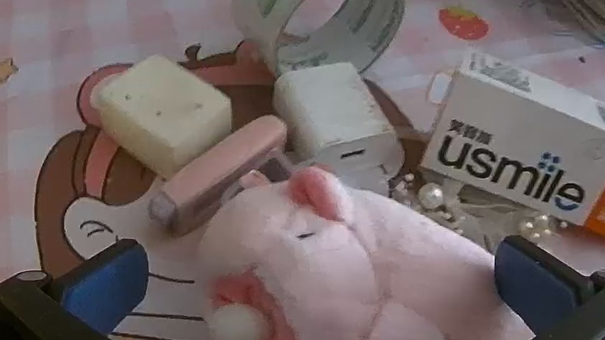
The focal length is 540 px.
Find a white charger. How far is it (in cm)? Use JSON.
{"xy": [339, 120], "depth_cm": 24.9}
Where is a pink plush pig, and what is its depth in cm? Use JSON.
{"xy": [365, 285], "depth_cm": 13.3}
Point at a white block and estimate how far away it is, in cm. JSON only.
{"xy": [163, 112], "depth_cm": 23.1}
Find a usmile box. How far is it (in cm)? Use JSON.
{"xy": [558, 163], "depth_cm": 23.2}
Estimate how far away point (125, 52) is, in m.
0.295
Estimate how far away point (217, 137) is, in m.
0.240
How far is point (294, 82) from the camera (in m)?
0.260
